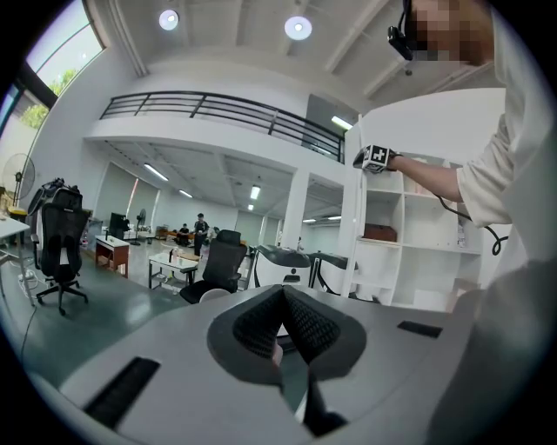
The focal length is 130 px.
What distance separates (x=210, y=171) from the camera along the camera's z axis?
10.402ft

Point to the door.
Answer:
[352,229]

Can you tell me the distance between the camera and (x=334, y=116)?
10.412 ft

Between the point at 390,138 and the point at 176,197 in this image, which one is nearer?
the point at 390,138

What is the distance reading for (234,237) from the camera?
165.2cm

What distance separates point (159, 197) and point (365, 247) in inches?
310.28

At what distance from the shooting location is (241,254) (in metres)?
1.59

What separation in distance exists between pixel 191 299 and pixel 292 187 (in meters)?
2.07

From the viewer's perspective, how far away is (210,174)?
3.36 metres

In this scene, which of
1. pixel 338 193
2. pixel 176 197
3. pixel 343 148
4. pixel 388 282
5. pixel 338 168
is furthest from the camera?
pixel 176 197

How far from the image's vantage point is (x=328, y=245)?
4848 millimetres

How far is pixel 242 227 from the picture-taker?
5851 millimetres

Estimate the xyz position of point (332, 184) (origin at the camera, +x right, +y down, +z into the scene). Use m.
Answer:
(1.036, -0.704, 2.438)

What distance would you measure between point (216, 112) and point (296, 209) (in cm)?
239.7

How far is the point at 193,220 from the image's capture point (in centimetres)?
556.7

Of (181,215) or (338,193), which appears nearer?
(338,193)

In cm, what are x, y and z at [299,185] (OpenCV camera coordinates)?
(31.9, -56.9, 208.8)

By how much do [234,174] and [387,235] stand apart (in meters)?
3.47
